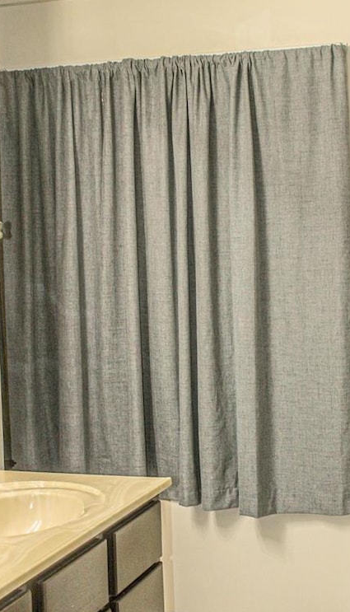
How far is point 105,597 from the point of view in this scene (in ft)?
7.19

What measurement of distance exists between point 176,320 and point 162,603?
111cm

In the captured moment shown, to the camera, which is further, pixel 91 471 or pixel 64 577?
pixel 91 471

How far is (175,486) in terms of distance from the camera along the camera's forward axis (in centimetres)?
343

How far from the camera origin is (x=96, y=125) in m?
3.42

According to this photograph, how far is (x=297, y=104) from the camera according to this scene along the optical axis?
10.6 ft

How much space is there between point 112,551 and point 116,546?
0.06 ft

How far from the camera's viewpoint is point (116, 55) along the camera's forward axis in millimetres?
3467

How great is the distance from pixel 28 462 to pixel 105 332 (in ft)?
1.83

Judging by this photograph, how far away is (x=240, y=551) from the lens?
3427 mm

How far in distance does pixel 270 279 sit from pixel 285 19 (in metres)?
0.87

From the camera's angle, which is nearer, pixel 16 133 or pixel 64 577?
pixel 64 577

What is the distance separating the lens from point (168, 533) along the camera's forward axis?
3.50m

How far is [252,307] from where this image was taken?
10.7 ft

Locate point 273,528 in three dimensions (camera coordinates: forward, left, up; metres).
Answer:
(3.38, -0.35, -0.78)

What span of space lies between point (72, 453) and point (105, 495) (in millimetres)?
1102

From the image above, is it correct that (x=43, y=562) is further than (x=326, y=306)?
No

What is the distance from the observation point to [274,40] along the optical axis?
130 inches

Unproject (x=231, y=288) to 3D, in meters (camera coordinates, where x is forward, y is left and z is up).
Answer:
(3.31, -0.19, 0.06)

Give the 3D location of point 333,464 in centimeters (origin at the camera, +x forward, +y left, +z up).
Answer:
(323, -53, -53)

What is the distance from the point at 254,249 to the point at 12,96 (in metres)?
1.05
